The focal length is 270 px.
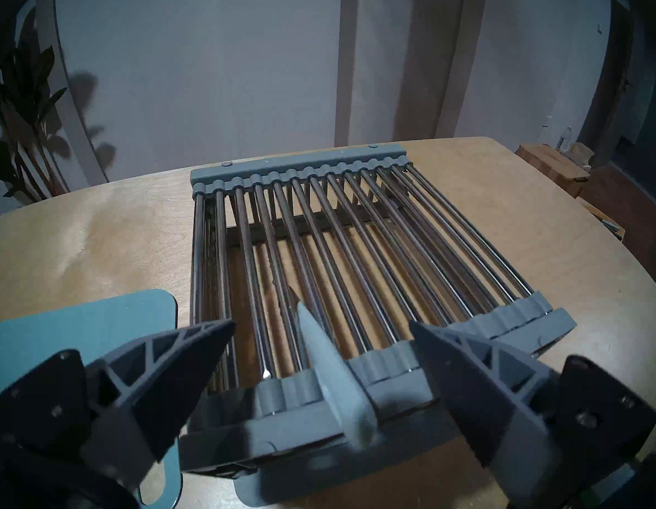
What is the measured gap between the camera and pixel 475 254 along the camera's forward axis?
0.183 m

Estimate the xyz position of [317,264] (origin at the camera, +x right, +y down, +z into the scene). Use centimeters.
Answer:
(-1.0, 1.1, 27.8)

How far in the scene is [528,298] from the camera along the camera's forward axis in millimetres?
152

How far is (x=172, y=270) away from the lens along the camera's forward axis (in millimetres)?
265

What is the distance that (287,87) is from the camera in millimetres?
1195

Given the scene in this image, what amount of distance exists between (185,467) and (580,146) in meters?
2.043

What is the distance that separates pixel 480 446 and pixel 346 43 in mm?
1666

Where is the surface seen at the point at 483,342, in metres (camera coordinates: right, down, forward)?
(0.050, 0.028, 0.082)

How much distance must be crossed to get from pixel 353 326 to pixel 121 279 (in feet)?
0.831

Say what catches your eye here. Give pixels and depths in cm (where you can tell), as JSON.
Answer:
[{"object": "grey slatted rack", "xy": [354, 223], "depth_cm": 20.5}, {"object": "pale grey tapered handle", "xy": [339, 388]}]

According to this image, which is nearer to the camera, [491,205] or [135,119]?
[491,205]

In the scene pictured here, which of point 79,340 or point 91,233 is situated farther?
point 91,233

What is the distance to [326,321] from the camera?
14.3 centimetres

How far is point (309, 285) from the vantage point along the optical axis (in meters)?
0.159

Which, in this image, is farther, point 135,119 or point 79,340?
point 135,119

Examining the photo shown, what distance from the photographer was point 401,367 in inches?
4.80

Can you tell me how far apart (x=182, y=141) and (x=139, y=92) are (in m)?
0.323

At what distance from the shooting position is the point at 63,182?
1096 mm
